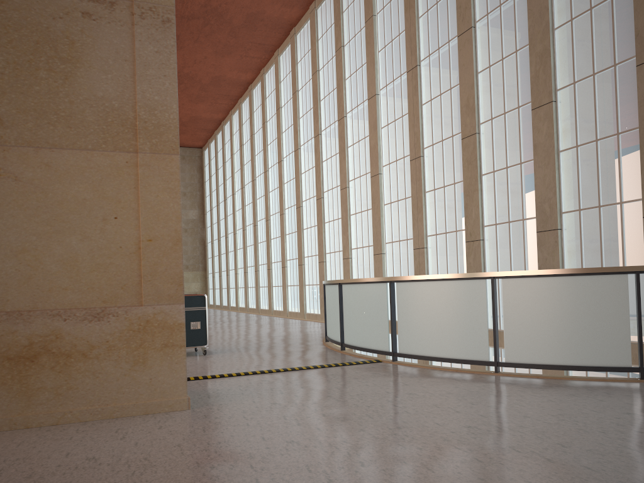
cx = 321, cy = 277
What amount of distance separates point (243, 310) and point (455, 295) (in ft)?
125

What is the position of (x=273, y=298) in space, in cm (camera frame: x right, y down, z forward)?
(-341, 145, 3945)

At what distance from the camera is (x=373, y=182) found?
24.9 m

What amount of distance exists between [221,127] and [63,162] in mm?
48008

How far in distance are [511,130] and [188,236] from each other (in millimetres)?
48559

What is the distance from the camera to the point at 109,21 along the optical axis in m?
7.44

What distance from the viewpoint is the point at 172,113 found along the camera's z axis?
25.3 ft

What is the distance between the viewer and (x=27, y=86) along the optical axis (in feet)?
23.1

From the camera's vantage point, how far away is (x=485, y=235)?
1815 centimetres

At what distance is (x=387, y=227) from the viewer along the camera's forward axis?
24.1 m

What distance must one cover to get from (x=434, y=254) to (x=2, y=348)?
1631 cm

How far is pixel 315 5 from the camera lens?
100ft

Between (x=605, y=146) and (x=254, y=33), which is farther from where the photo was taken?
(x=254, y=33)

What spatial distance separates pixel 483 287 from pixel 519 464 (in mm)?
5220

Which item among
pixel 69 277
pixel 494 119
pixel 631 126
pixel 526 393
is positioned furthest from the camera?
pixel 494 119

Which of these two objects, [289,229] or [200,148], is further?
[200,148]

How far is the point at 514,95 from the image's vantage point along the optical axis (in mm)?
16757

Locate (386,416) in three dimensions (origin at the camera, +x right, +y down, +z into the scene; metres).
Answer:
(0.80, 1.71, 6.88)

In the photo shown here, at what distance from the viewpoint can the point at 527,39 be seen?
16.2 m

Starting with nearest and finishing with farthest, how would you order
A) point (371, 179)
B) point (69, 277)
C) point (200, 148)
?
point (69, 277) → point (371, 179) → point (200, 148)

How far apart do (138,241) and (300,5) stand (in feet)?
91.6

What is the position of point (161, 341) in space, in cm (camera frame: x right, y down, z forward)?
(-217, 87, 756)

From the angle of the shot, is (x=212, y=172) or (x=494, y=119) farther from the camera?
(x=212, y=172)
